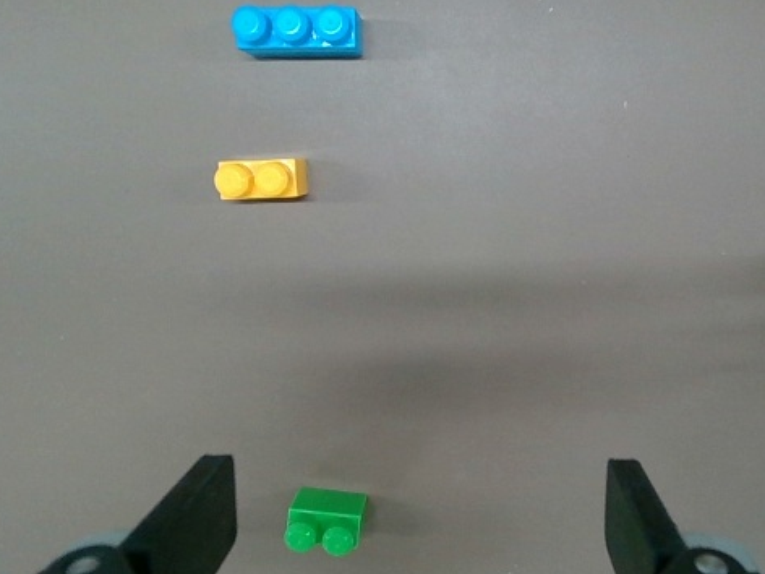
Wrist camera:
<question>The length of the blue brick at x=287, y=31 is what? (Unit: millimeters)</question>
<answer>96mm.</answer>
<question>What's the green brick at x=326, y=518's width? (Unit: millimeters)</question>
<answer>61mm.</answer>
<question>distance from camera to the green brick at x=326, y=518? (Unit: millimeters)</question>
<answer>535mm.</answer>
